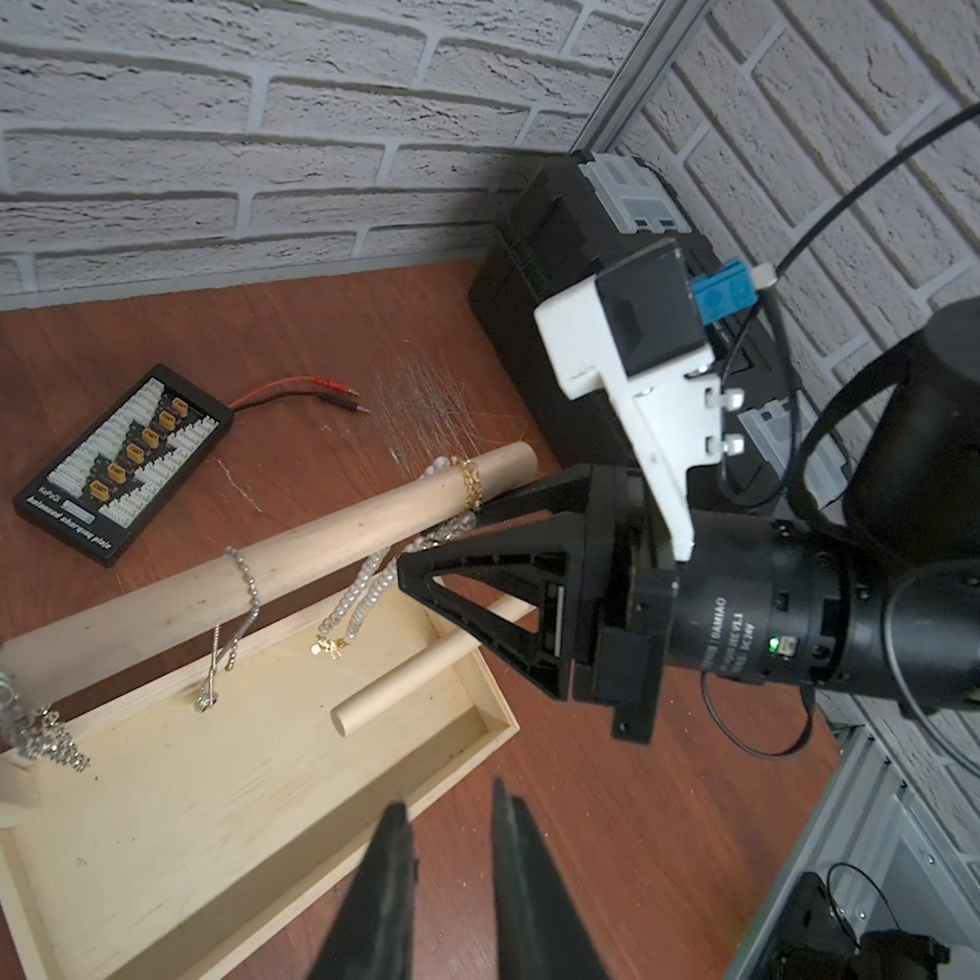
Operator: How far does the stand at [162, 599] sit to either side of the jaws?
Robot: left by 0.084 m
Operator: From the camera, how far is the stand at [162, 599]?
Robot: 0.156 m
